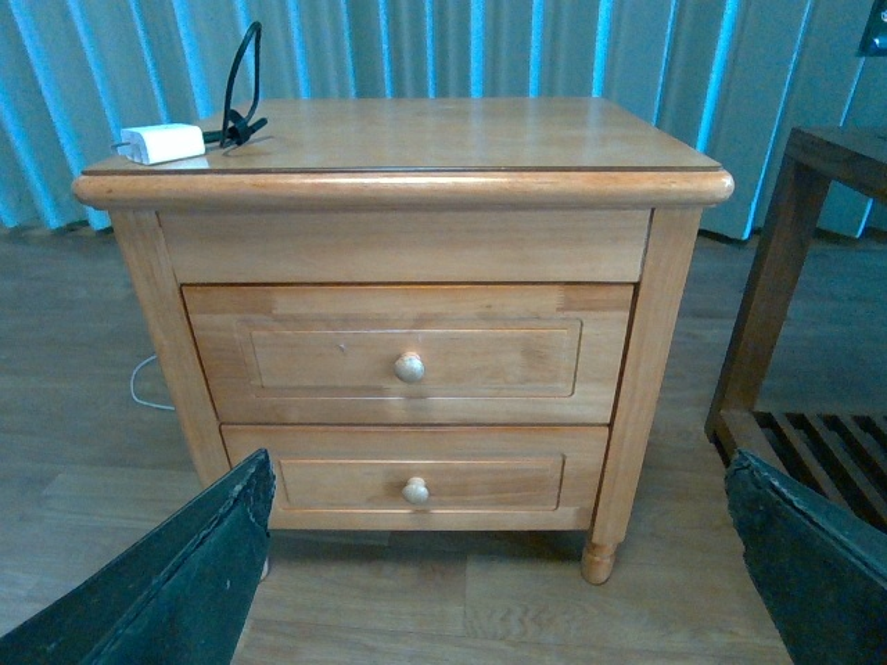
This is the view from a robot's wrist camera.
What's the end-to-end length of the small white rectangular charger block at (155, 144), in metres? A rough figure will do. Best guess, 0.06 m.
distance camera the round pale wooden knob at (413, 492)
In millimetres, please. The round pale wooden knob at (413, 492) sits about 547 mm away.
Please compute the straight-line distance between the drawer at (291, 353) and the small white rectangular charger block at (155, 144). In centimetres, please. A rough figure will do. I get 19 cm.
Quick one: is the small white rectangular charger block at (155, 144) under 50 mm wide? yes
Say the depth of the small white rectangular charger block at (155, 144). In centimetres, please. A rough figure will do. About 40 cm from the camera.
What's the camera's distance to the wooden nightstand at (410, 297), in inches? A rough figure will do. Around 18 in.
